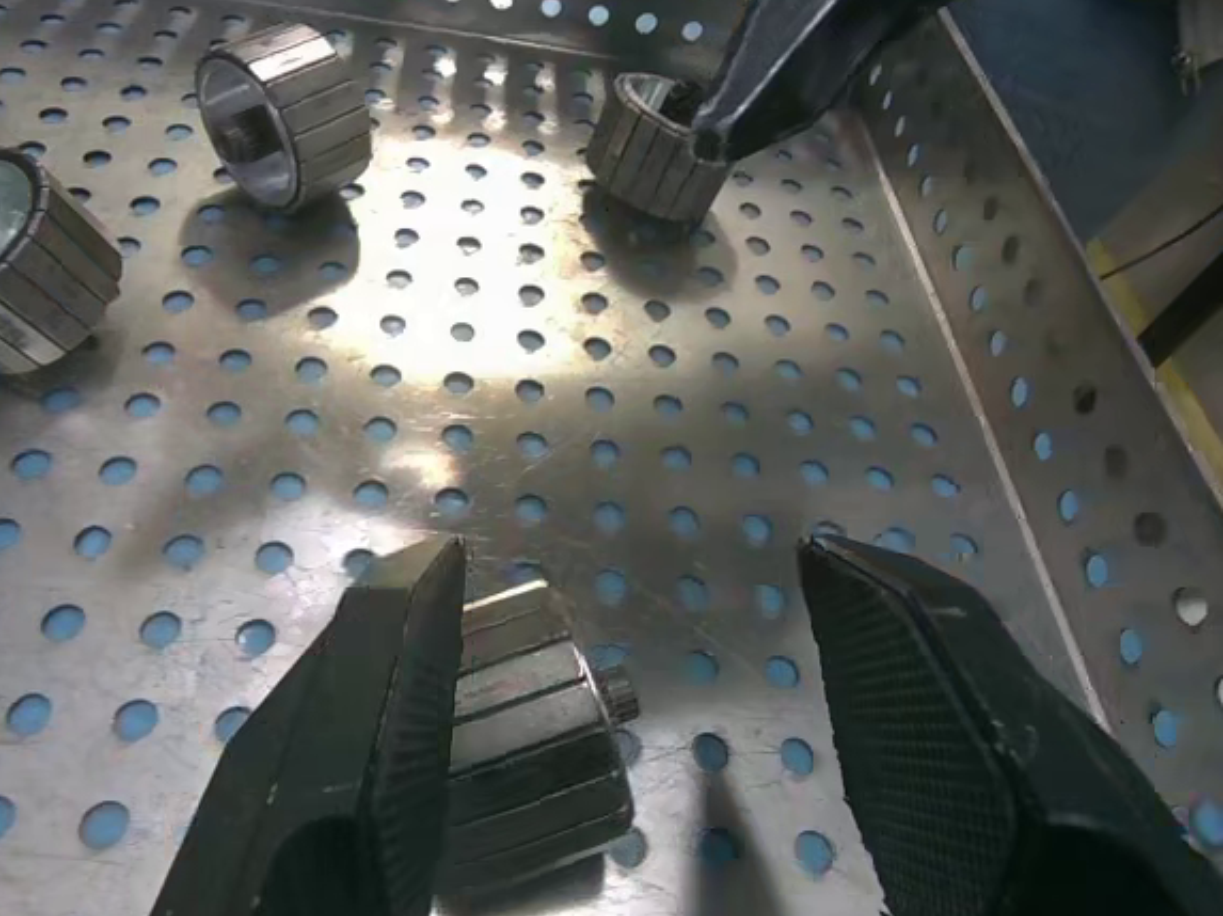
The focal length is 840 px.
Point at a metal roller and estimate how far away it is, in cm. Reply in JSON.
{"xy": [280, 101], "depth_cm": 16.9}
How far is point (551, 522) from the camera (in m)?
0.152
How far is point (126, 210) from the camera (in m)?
0.184
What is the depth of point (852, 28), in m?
0.093
